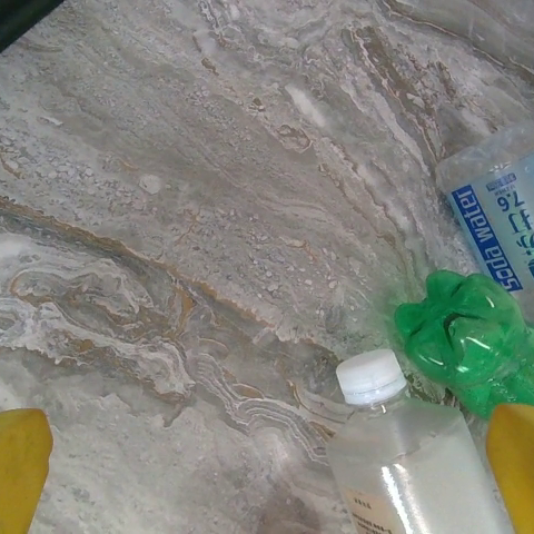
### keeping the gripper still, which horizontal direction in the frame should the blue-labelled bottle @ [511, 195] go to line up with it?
left

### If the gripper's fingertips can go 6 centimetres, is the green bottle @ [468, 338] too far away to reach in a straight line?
yes

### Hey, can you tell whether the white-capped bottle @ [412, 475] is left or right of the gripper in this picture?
right

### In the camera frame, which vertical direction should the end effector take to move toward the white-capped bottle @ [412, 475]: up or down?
down

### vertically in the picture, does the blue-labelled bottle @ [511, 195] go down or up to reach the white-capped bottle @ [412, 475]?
down

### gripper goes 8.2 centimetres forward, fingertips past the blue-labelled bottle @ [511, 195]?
no

